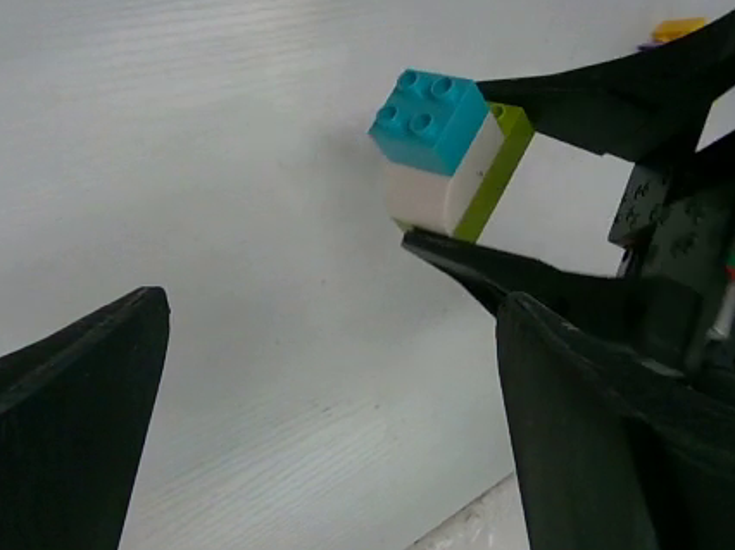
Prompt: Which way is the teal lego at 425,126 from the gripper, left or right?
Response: right

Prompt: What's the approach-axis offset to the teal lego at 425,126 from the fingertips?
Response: about 10.5 centimeters

